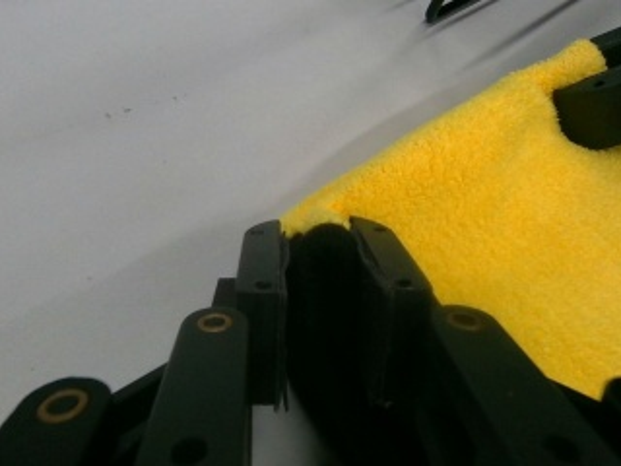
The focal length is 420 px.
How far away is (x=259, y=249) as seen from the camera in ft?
0.281

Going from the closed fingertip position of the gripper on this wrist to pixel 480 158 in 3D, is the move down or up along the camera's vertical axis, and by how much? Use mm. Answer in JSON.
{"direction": "up", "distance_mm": 28}

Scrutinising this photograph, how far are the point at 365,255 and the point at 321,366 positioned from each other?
0.024 m

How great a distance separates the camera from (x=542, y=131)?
13.7 centimetres

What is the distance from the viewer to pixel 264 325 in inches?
2.88

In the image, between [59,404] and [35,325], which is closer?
[59,404]

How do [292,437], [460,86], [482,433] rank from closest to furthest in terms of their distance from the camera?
1. [482,433]
2. [292,437]
3. [460,86]

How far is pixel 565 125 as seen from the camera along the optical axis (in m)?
0.139

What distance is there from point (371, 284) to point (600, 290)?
67 mm

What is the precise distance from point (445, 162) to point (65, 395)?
9.9 centimetres

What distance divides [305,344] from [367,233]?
2.7 centimetres

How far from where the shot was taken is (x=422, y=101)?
158 millimetres

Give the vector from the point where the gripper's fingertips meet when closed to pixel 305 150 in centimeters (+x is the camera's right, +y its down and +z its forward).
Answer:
(-0.1, -3.4, 2.2)

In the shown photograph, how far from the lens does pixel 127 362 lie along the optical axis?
0.098 meters

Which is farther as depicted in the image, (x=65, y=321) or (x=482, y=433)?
(x=65, y=321)

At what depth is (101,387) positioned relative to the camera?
59 mm

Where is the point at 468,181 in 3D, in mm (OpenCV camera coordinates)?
(43, -14, 118)

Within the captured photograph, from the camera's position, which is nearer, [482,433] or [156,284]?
[482,433]

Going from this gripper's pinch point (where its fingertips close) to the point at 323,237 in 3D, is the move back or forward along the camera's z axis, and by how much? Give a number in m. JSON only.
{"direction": "back", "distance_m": 0.025}

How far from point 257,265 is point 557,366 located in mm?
70

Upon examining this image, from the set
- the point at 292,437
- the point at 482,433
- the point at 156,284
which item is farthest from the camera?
the point at 156,284

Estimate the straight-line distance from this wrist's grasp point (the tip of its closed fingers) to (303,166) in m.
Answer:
0.035

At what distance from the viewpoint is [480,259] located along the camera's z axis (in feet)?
0.355

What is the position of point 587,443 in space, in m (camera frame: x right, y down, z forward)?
(0.030, 0.023, 0.049)

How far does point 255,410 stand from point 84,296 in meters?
0.052

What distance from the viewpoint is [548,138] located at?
0.453 feet

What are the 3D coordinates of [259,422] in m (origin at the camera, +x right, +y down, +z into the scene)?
(-0.011, 0.040, 0.087)
